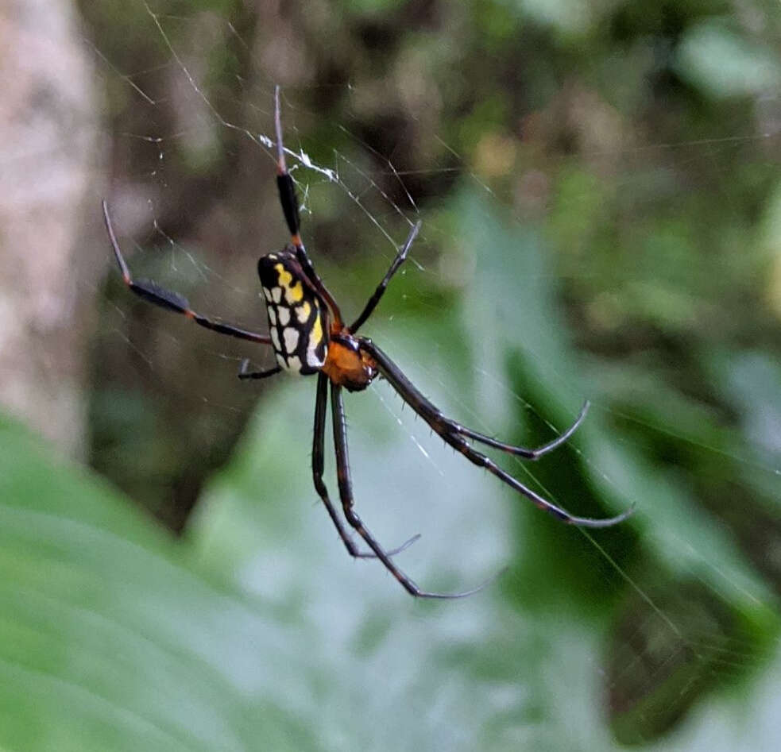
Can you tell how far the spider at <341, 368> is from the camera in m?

0.13

